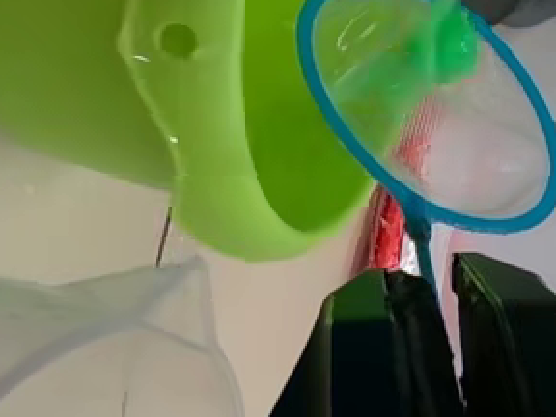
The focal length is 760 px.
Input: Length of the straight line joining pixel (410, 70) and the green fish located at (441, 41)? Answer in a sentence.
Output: It's about 1.0 centimeters.
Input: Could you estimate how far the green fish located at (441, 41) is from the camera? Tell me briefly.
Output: Depth: 17.3 centimeters.
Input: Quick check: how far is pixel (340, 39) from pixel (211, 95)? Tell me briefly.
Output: ~3.2 centimeters
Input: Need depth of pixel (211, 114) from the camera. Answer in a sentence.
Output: Pixel (211, 114) sits about 15.9 centimeters away.
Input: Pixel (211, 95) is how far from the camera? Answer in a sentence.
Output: I'd estimate 15.6 centimeters.
